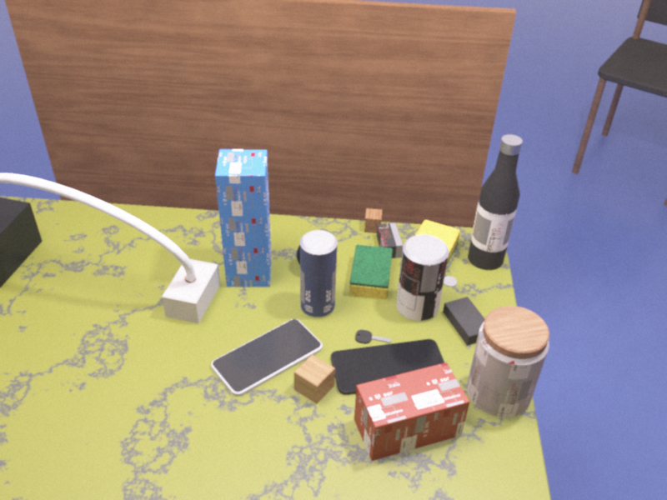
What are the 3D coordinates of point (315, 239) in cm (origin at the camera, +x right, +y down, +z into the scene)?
(-2.5, -1.5, 98.4)

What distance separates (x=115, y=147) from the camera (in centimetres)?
156.7

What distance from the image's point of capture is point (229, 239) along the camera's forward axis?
1035mm

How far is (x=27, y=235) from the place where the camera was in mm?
1124

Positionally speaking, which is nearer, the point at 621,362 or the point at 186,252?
the point at 186,252

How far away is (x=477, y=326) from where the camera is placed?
101.9cm

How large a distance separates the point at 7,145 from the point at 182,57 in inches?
74.54

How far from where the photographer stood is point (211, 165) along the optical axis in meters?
1.58

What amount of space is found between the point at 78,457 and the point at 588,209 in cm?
231.4

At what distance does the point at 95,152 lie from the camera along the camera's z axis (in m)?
1.58

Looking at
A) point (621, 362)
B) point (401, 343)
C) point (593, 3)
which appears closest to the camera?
point (401, 343)

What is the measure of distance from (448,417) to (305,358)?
22.8 centimetres

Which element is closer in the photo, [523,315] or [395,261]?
[523,315]

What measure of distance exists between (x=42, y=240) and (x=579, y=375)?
1.58m

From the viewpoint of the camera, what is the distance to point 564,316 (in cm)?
227.0

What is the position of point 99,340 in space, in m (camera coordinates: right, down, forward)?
(-0.339, 0.131, 1.007)

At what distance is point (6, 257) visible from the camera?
1.08 metres

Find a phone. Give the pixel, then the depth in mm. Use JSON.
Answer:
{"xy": [382, 362], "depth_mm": 979}
